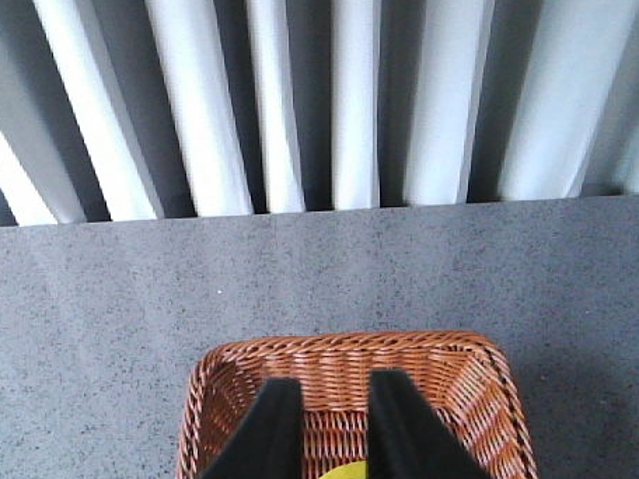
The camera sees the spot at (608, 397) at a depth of 57.0 centimetres.
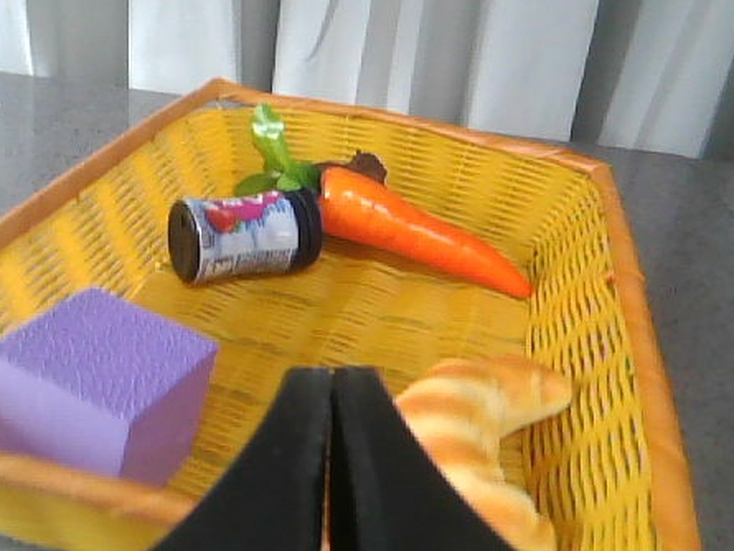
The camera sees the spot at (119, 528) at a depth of 25.0 centimetres.
